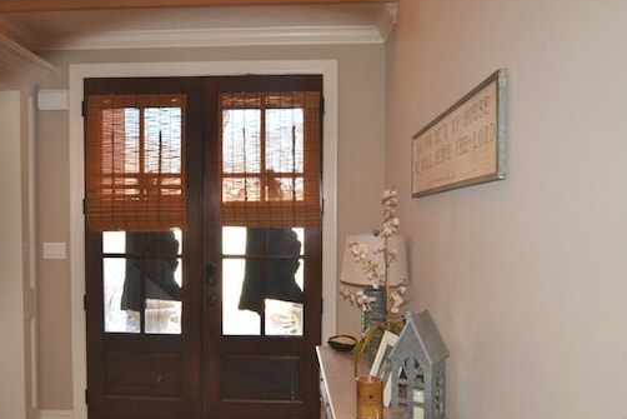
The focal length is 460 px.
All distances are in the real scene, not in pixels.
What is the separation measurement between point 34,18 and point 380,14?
2047 mm

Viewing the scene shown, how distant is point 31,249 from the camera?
2.92 m

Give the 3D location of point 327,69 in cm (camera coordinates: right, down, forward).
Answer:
(9, -92, 301)

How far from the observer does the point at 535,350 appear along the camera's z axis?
1067mm

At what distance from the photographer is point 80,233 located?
299cm

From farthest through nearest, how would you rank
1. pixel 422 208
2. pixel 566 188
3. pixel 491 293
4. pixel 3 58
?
pixel 3 58
pixel 422 208
pixel 491 293
pixel 566 188

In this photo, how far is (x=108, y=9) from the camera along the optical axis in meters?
2.54

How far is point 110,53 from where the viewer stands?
2987 millimetres

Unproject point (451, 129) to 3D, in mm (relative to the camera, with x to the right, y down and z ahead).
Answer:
(451, -264, 1546)

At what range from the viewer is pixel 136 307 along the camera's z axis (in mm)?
3031

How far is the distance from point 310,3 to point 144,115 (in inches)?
50.8

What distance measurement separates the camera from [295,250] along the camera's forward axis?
10.0 ft

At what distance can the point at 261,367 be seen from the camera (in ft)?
9.99

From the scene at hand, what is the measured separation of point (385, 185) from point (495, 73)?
180 centimetres

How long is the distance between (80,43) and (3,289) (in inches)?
66.4

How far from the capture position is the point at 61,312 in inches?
118

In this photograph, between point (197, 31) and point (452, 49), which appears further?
point (197, 31)

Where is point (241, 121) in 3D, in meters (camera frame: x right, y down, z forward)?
(-0.48, -0.58, 2.99)

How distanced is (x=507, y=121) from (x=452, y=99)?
0.45m

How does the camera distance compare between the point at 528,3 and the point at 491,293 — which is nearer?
the point at 528,3

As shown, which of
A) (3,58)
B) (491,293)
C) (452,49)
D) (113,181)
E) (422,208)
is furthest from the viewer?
(113,181)

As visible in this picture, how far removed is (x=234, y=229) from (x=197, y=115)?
0.80 metres

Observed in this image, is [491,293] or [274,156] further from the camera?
[274,156]
